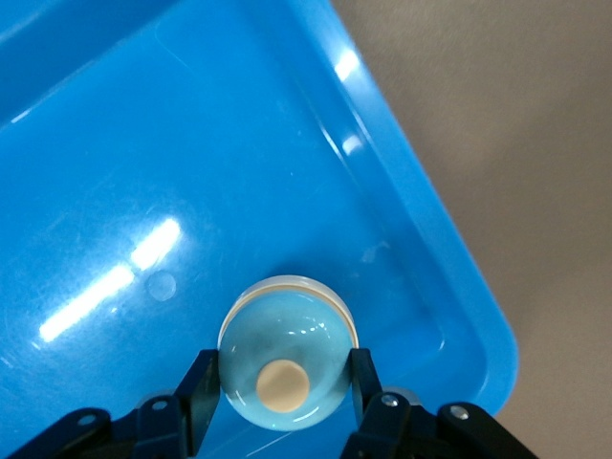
<question>Would you say the blue bell is wider than 0.1 meters? Reply YES or NO.</question>
<answer>NO</answer>
<question>Which is closest to the camera between the blue bell and the tray? Use a full sentence.</question>
<answer>Comparing how far the blue bell and the tray are from the camera, the nearer is the blue bell.</answer>
